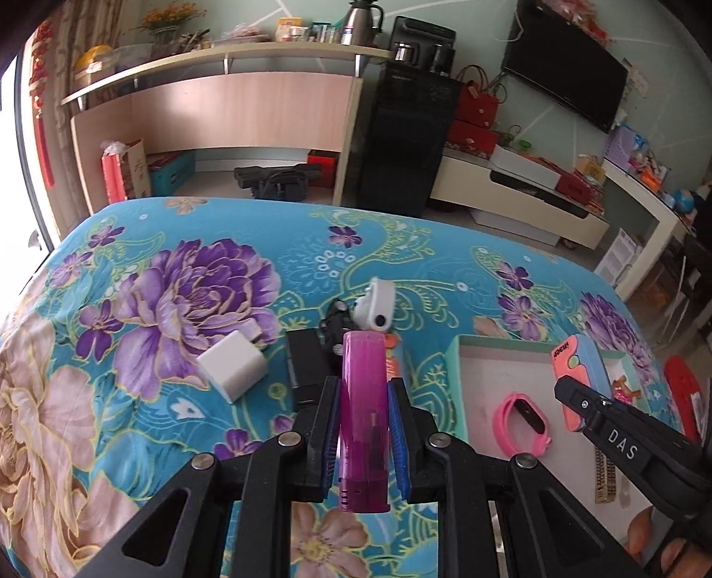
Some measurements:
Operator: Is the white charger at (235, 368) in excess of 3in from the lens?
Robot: yes
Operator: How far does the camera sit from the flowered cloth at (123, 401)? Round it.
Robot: Estimated at 6in.
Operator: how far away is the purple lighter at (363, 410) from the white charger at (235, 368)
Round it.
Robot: That's roughly 5in.
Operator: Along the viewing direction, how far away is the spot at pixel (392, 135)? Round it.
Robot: It's 43in away.
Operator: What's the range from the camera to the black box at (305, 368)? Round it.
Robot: The camera is 7in from the black box at (305, 368).
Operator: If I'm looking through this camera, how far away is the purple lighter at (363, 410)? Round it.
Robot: That's 4in.
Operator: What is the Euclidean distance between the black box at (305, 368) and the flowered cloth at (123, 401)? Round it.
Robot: Somewhere around 6in.
